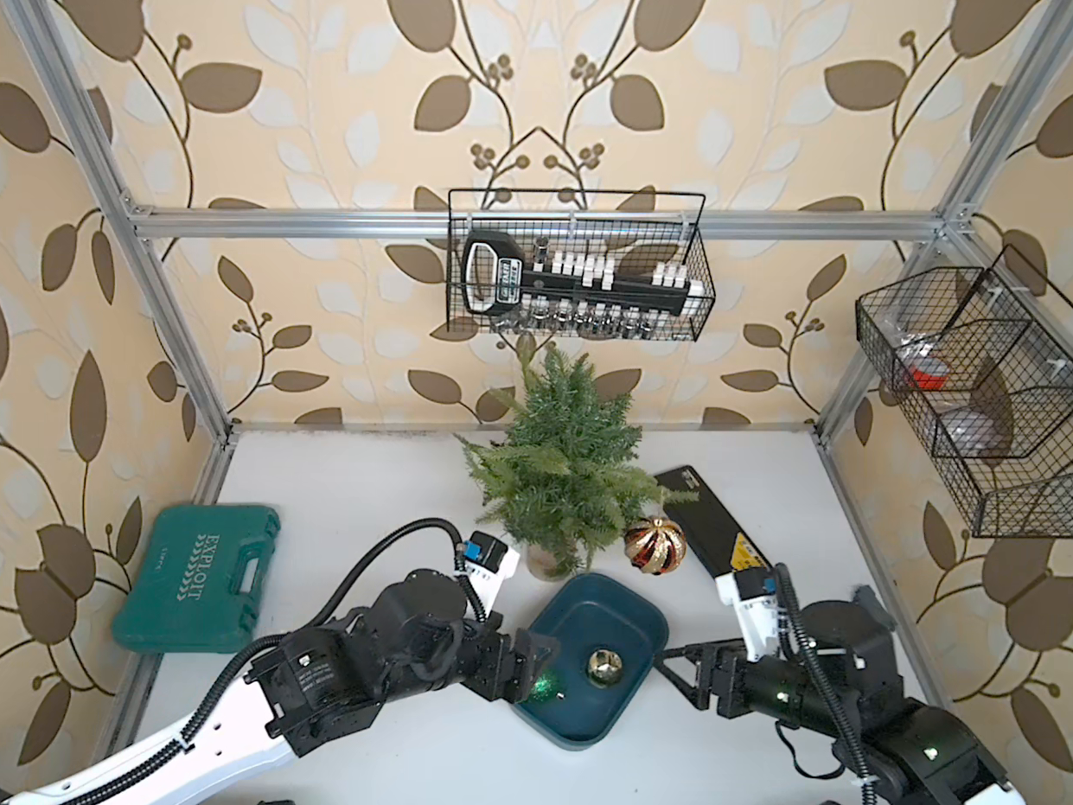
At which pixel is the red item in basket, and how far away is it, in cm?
(921, 380), 83.3 cm
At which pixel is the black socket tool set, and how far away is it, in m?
(503, 275), 0.859 m
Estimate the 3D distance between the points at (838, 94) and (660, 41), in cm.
24.8
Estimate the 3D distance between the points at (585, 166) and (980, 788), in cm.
82.6
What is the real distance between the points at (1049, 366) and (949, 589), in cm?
36.4
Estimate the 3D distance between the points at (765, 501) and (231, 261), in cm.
97.9
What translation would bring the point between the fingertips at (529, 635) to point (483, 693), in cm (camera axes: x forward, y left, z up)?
-9.1, 4.9, -3.3
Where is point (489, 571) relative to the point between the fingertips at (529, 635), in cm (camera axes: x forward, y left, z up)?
-8.6, 4.3, 7.9
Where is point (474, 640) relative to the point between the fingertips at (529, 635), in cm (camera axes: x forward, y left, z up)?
-11.4, 5.7, 2.2
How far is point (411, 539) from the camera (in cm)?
65.2
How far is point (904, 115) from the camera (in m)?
0.840
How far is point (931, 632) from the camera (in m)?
1.003
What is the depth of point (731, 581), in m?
0.656
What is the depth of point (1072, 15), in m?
0.729
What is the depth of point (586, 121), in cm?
84.8
